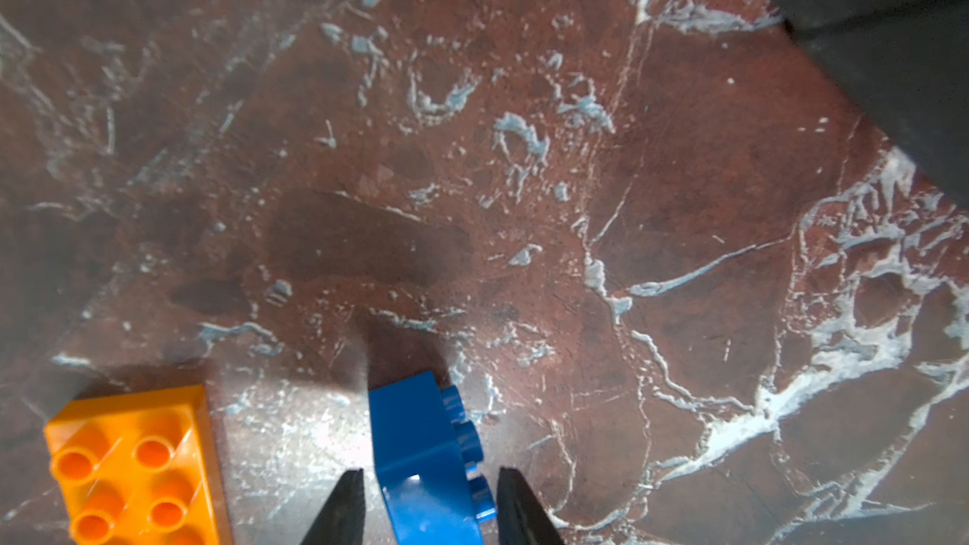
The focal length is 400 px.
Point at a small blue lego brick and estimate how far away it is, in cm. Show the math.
Pixel: (428, 448)
Endpoints: (381, 489), (482, 458)
Apparent size = sqrt((482 - 381)^2 + (489 - 458)^2) = 106 px
True size ≈ 2.5 cm
Distance = focal length * true size / apparent size = 400 * 2.5 / 106 = 9.4 cm
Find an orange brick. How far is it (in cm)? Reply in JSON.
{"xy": [132, 445], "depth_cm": 9.6}
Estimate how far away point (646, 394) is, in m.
0.137
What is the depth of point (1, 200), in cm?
8.9
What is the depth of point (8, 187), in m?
0.089
